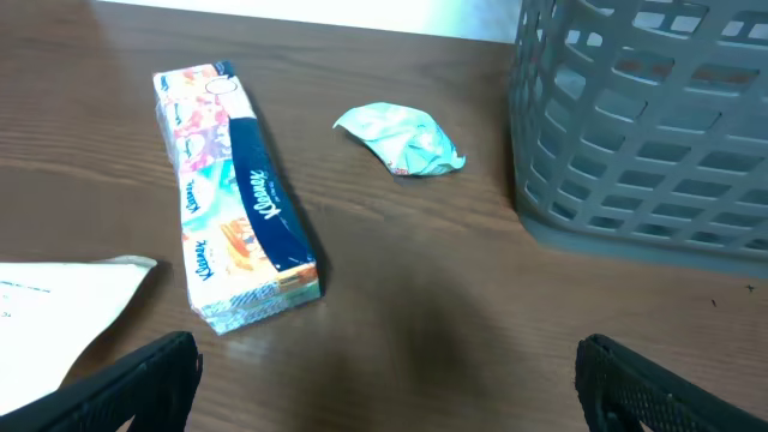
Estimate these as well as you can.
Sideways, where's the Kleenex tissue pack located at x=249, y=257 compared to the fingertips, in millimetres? Left: 83 millimetres
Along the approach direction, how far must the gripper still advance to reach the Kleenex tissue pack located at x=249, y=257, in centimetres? Approx. 13.0 centimetres
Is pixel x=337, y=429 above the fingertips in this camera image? No
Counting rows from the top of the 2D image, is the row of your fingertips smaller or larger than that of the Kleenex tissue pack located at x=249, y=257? Larger
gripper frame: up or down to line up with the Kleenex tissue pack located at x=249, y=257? Down
